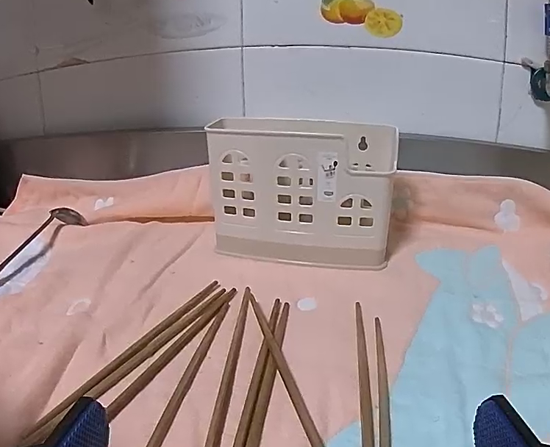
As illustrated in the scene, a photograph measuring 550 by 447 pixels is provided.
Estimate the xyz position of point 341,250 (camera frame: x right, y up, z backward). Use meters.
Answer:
(0.069, -0.028, -0.468)

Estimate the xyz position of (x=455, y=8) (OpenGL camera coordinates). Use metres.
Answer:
(0.215, 0.268, -0.479)

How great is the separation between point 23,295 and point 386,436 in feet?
1.26

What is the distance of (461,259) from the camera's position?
488 mm

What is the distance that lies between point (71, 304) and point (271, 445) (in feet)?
0.85

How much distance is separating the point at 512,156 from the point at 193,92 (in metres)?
0.42

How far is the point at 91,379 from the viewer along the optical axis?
12.37 inches

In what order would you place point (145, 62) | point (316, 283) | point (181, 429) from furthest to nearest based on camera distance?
point (145, 62) → point (316, 283) → point (181, 429)

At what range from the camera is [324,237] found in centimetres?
46.6

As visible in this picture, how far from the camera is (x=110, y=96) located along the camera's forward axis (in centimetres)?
60.9

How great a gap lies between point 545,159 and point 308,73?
0.32 m

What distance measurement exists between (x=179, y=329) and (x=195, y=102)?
334 mm

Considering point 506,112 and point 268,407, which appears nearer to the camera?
point 268,407

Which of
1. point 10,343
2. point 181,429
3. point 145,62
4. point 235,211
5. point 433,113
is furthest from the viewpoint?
point 145,62

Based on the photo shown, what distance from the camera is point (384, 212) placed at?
44.8 cm

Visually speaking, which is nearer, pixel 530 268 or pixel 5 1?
pixel 530 268

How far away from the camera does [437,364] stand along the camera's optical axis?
32.8 centimetres

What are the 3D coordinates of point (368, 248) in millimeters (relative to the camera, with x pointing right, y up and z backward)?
(96, -26, -464)

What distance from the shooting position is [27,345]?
35.2 centimetres

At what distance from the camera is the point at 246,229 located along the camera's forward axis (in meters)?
0.49

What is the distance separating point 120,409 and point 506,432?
27.7 centimetres

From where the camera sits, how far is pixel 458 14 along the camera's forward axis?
0.48m

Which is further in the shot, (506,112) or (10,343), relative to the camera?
(506,112)
